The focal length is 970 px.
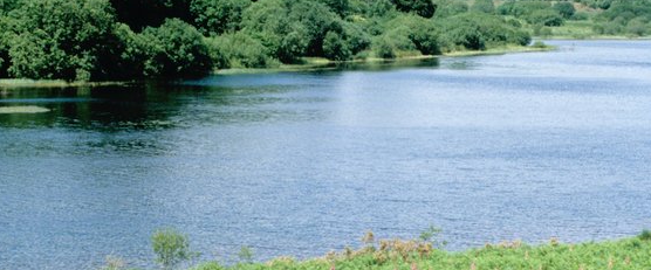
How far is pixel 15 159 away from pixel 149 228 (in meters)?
17.2

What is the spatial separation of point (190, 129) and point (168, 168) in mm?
13857

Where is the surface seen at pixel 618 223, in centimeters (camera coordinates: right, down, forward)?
(1136, 345, 3737)

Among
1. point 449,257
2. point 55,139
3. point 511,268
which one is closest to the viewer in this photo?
point 511,268

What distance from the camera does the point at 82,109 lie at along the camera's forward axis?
2837 inches

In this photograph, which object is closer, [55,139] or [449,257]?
[449,257]

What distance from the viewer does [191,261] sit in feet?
101

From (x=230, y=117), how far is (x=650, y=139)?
28.3 m

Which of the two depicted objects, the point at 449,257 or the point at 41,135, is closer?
the point at 449,257

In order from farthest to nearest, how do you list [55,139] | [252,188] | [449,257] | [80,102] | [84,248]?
[80,102]
[55,139]
[252,188]
[84,248]
[449,257]

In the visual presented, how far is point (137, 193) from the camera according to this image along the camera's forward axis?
1660 inches

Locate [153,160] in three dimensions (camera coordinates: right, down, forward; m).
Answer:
(-8.86, 1.32, 50.29)

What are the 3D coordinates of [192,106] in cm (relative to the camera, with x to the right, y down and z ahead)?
(-1019, -216, 7444)

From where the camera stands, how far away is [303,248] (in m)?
32.7

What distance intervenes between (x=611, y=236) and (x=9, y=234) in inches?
847

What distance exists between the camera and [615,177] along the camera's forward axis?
47494 mm

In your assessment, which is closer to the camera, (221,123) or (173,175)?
(173,175)

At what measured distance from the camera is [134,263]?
30.7 meters

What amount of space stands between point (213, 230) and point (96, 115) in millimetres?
35332

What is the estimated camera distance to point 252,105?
75975mm

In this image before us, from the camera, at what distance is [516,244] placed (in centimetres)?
2620

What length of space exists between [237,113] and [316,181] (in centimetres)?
2639

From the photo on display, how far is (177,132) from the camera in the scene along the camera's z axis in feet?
198
